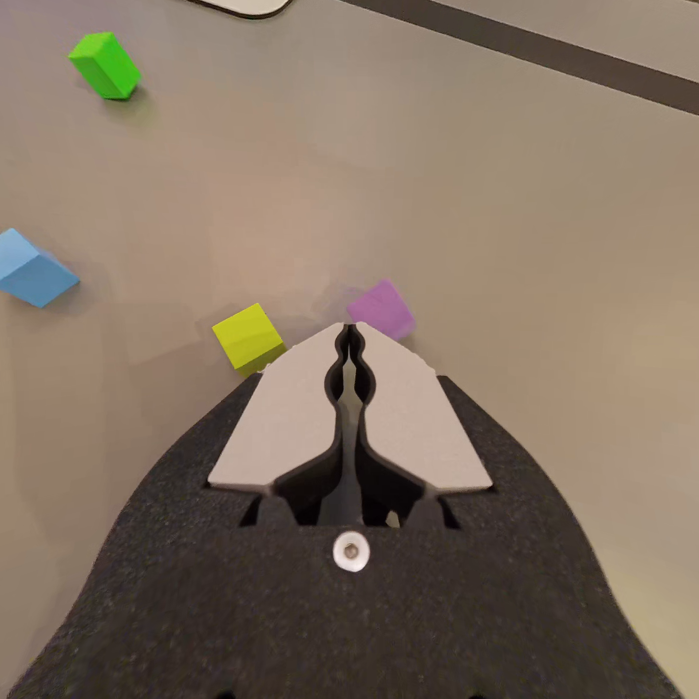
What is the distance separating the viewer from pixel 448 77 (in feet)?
0.826

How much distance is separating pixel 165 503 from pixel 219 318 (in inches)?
4.99

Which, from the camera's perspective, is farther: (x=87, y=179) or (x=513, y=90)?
(x=513, y=90)

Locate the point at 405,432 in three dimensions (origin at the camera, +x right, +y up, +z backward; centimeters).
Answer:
(1.4, -2.1, -7.5)

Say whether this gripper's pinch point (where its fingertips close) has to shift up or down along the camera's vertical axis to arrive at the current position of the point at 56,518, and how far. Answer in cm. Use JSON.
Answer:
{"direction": "down", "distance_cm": 8.7}

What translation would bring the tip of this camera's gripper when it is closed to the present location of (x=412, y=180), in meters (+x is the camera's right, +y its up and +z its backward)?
(0.045, 0.111, -0.068)

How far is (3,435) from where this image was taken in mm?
144

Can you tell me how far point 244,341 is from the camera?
0.457 feet

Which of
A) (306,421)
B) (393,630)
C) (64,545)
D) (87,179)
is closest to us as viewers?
(393,630)

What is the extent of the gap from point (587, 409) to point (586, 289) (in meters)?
0.077

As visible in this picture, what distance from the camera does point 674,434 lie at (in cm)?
15.7

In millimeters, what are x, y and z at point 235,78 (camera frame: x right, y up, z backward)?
(-94, 222, -240)

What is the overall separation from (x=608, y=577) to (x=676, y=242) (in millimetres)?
217

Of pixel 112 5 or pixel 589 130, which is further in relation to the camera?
pixel 112 5

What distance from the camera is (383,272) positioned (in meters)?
0.184

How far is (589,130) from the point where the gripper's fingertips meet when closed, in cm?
27.0

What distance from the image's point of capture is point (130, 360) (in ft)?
0.523

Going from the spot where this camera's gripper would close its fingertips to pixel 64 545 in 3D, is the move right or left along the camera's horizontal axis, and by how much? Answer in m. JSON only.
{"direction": "left", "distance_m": 0.127}

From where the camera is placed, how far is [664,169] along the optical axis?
8.81 inches

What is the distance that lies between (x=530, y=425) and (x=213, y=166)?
0.860 feet

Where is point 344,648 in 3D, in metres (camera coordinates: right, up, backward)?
(-0.001, -0.040, -0.040)

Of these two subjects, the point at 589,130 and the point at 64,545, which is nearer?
the point at 64,545

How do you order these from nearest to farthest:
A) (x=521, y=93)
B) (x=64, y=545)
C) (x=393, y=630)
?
(x=393, y=630), (x=64, y=545), (x=521, y=93)

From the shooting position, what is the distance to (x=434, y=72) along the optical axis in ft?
0.829

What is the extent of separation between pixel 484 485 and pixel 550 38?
418mm

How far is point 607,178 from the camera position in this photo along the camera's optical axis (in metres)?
0.218

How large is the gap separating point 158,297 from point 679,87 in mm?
457
